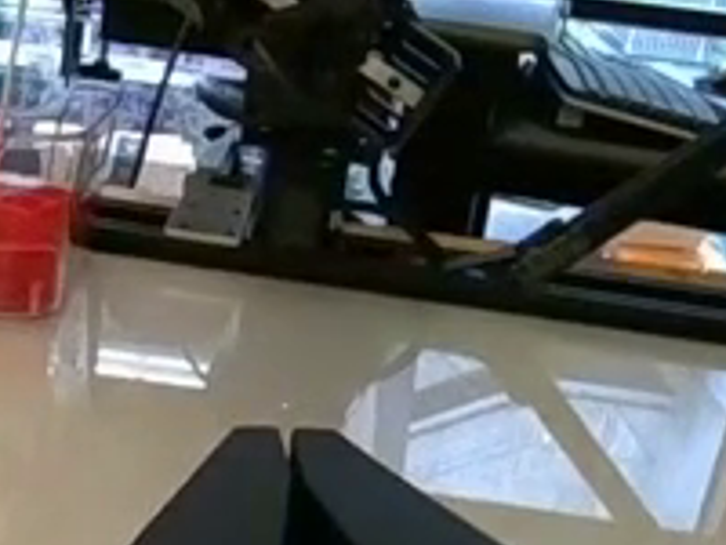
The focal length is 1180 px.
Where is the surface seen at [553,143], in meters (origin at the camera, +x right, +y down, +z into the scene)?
(0.160, -0.112, 1.074)

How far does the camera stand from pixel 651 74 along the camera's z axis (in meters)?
1.216

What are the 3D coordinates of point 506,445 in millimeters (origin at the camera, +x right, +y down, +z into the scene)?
(66, 83, 585)

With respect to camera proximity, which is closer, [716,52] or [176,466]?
[176,466]

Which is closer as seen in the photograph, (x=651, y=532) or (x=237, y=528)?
(x=237, y=528)

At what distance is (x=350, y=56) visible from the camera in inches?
23.67

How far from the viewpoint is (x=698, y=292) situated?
0.840 m

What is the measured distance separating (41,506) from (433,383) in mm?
255

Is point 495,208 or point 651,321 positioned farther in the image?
point 495,208

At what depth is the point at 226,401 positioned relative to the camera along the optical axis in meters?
0.574

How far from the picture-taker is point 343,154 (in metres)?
0.764

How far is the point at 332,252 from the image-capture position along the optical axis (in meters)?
0.775

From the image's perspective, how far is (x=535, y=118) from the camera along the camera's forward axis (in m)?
1.092

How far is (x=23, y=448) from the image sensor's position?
1.608 feet

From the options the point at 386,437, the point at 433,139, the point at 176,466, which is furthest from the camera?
the point at 433,139

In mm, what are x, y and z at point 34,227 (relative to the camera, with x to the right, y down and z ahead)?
(-179, -25, 622)

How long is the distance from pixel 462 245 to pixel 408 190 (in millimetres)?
202

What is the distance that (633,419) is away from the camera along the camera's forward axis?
0.645 meters

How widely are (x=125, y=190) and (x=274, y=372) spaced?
290 mm

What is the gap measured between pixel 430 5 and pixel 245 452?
107.2cm

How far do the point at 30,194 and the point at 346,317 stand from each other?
207mm

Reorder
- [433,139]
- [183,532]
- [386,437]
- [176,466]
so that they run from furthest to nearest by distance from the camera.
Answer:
[433,139], [386,437], [176,466], [183,532]

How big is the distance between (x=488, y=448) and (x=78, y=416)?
19.6cm
